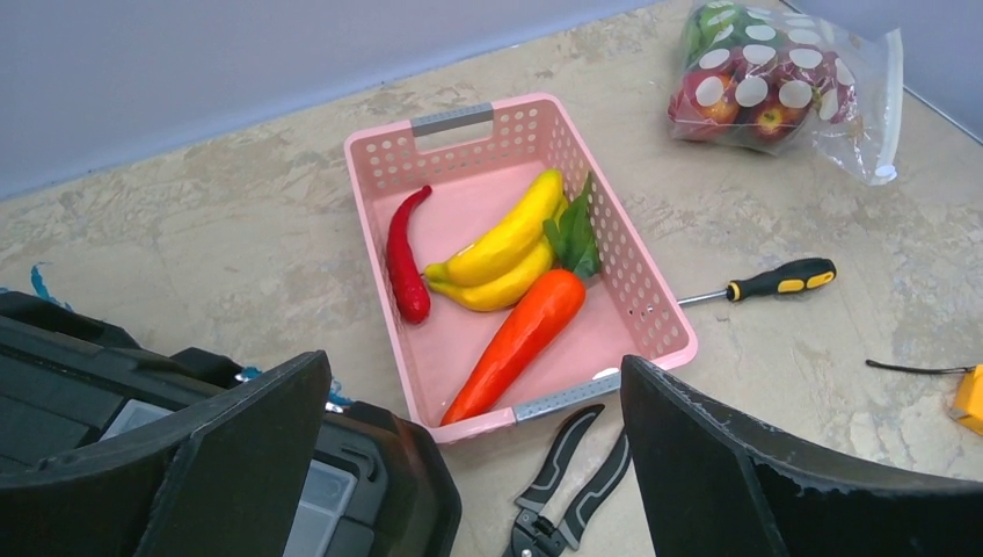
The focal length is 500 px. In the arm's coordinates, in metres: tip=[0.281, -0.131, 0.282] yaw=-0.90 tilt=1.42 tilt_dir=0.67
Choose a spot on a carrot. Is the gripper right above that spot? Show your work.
Carrot: at (516, 337)
Where the gripper would land: (486, 510)
Offset right in the picture ≈ 0.024 m
Offset up in the picture ≈ 0.124 m
Picture right, in the arm's axes = (cos(yaw), sin(yaw)) = (cos(-0.90), sin(-0.90)) = (0.622, -0.783)
Picture up, in the arm's axes = (-sin(yaw), cos(yaw)) = (0.783, 0.622)
Move = offset right × picture right + offset up × picture up = 0.024 × (0.622, -0.783) + 0.124 × (0.783, 0.622) = (0.112, 0.058) m
New position = tip + move = (0.281, -0.131) + (0.112, 0.058) = (0.393, -0.073) m
Length of the move = √(0.112² + 0.058²) = 0.126 m
Lined up (within 0.02 m)? 0.126 ≥ 0.02, so no
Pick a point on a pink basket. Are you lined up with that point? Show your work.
Pink basket: at (516, 125)
Where the gripper would land: (486, 510)
Offset right in the picture ≈ 0.027 m
Offset up in the picture ≈ 0.345 m
Picture right, in the arm's axes = (cos(yaw), sin(yaw)) = (cos(-0.90), sin(-0.90)) = (0.622, -0.783)
Picture up, in the arm's axes = (-sin(yaw), cos(yaw)) = (0.783, 0.622)
Move = offset right × picture right + offset up × picture up = 0.027 × (0.622, -0.783) + 0.345 × (0.783, 0.622) = (0.287, 0.193) m
New position = tip + move = (0.281, -0.131) + (0.287, 0.193) = (0.568, 0.062) m
Length of the move = √(0.287² + 0.193²) = 0.346 m
Lined up (within 0.02 m)? 0.346 ≥ 0.02, so no
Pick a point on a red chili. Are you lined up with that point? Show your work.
Red chili: at (402, 258)
Where the gripper would land: (486, 510)
Offset right in the picture ≈ -0.079 m
Offset up in the picture ≈ 0.207 m
Picture right, in the arm's axes = (cos(yaw), sin(yaw)) = (cos(-0.90), sin(-0.90)) = (0.622, -0.783)
Picture up, in the arm's axes = (-sin(yaw), cos(yaw)) = (0.783, 0.622)
Move = offset right × picture right + offset up × picture up = -0.079 × (0.622, -0.783) + 0.207 × (0.783, 0.622) = (0.113, 0.191) m
New position = tip + move = (0.281, -0.131) + (0.113, 0.191) = (0.394, 0.060) m
Length of the move = √(0.113² + 0.191²) = 0.222 m
Lined up (within 0.02 m)? 0.222 ≥ 0.02, so no
